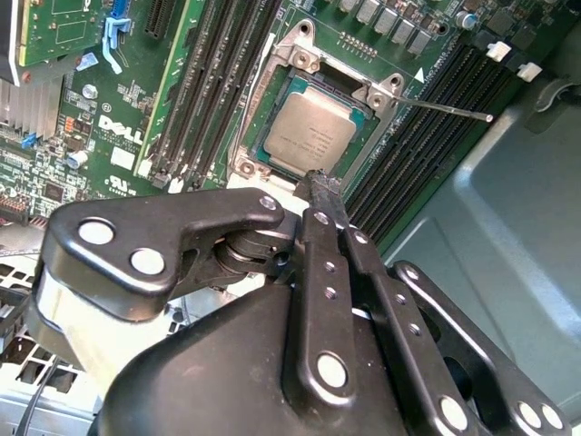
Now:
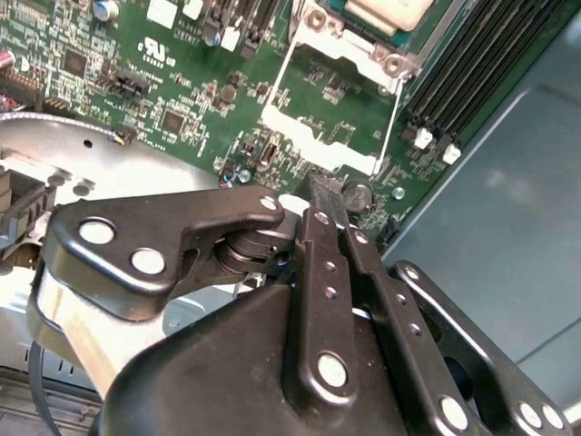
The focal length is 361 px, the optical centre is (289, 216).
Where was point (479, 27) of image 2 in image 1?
[383, 171]
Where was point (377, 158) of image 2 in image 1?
hidden
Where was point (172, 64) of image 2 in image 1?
[133, 193]
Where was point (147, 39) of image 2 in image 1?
[112, 176]
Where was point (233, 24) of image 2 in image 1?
[179, 174]
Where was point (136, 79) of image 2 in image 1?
hidden
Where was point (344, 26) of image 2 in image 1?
[270, 172]
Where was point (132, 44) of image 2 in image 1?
[100, 180]
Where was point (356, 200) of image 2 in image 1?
hidden
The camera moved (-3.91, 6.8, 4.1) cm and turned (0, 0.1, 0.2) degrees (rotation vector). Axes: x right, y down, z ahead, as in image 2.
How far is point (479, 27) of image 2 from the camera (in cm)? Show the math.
In image 1: (383, 171)
Lens distortion: small
With the camera's turn undone = (383, 171) rotated by (0, -0.1, -0.2) degrees = (382, 171)
Disparity in y = 171 - 27 = 144 px
Pixels from centre = 171 - 216 = -45 px
Depth = (focal length * move down - pixels from centre * move ahead) / disparity = (361 * 6.8 - (-45) * 4.1) / 144 = (2454.8 - (-184.5)) / 144 = 2639.3 / 144 = 18.3 cm
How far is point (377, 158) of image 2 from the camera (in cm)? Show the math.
In image 1: hidden, so can't triangulate
Depth ~ 22.2 cm
